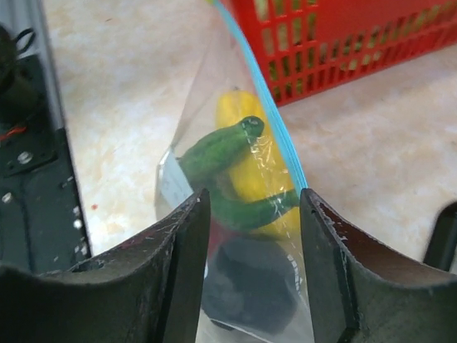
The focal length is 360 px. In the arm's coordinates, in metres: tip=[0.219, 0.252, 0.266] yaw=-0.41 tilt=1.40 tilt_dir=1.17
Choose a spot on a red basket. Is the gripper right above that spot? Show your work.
Red basket: pixel (390, 2)
Going straight down, the gripper lands at: (272, 292)
Offset right in the picture ≈ 0.124 m
Offset up in the picture ≈ 0.245 m
Picture right, in the arm's axes = (cos(yaw), sin(yaw)) = (cos(-0.41), sin(-0.41)) = (0.917, -0.399)
Picture up, in the arm's axes = (-sin(yaw), cos(yaw)) = (0.399, 0.917)
Move = offset right × picture right + offset up × picture up = 0.124 × (0.917, -0.399) + 0.245 × (0.399, 0.917) = (0.211, 0.175) m
New position = tip + move = (0.219, 0.252) + (0.211, 0.175) = (0.430, 0.427) m
Length of the move = √(0.211² + 0.175²) = 0.274 m
Lined up (within 0.02 m)? 0.274 ≥ 0.02, so no
